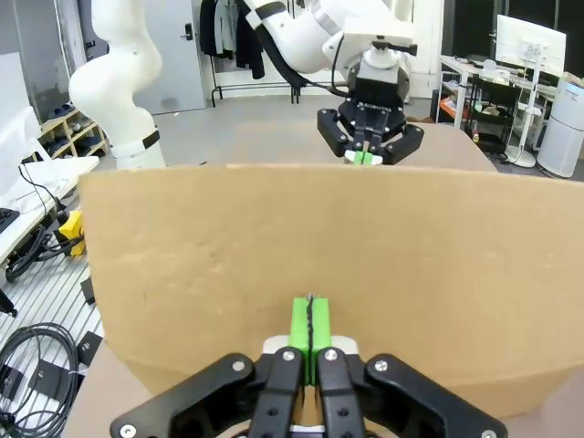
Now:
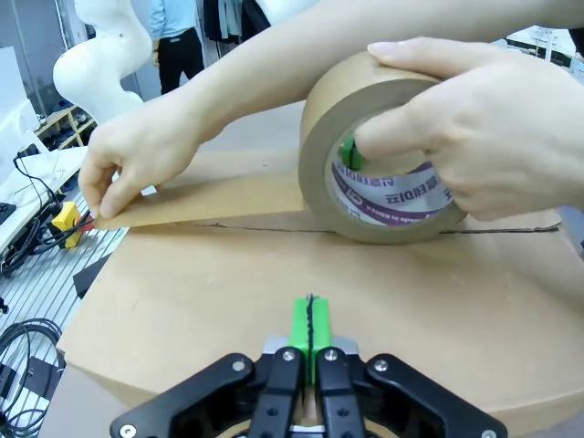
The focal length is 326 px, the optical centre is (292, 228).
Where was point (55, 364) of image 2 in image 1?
[65, 367]
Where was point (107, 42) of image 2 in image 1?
[121, 59]
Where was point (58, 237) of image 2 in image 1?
[65, 245]
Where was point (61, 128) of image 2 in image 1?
[55, 136]
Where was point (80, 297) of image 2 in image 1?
[88, 302]
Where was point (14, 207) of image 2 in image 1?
[17, 213]
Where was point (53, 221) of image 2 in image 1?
[60, 229]
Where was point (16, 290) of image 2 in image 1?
[21, 295]
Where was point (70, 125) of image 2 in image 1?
[65, 133]
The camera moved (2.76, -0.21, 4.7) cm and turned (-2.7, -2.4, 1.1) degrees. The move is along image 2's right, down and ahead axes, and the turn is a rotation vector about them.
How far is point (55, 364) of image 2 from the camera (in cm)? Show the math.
Same point in image 1: (65, 367)
Lens distortion: too large to triangulate
Depth by eye ~ 40.2 cm
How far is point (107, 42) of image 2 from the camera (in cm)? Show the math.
Same point in image 1: (121, 59)
Lens distortion: too large to triangulate
Depth by eye ~ 47.3 cm
